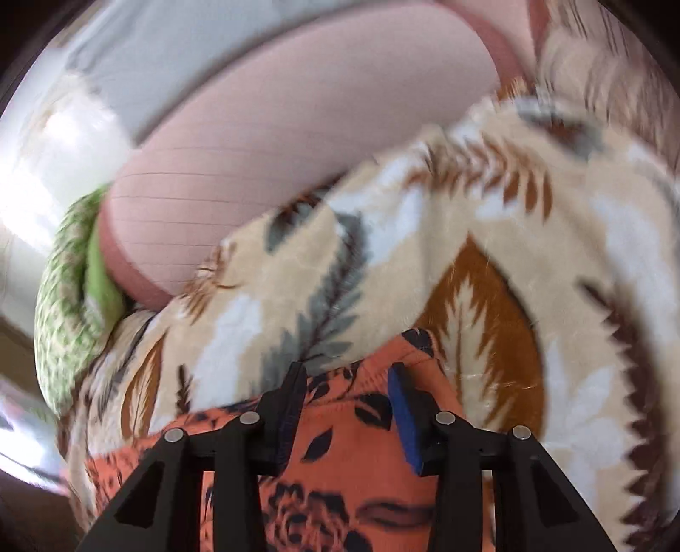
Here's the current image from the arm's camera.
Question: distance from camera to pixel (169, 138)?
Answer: 10.0 inches

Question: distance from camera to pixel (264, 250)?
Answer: 10.5 inches

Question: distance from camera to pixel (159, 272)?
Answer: 13.0 inches

